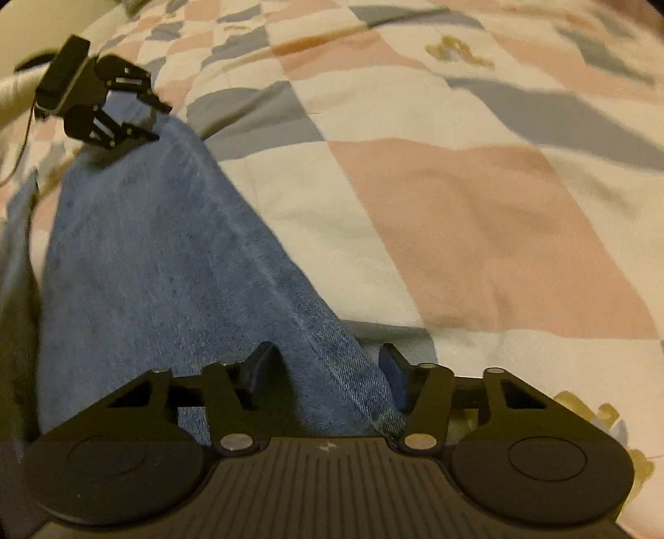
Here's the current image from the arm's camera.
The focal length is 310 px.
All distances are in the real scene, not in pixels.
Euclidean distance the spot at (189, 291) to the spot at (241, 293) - 35 mm.
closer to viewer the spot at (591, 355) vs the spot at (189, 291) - The spot at (591, 355).
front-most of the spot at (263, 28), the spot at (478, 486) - The spot at (478, 486).
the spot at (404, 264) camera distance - 153 mm.
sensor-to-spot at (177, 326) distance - 149 mm.
